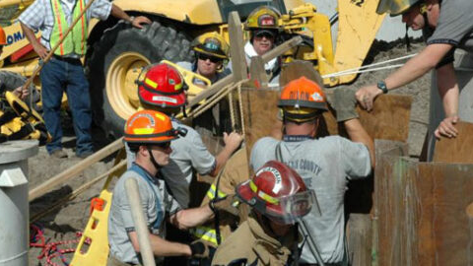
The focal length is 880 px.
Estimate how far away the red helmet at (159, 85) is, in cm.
575.0
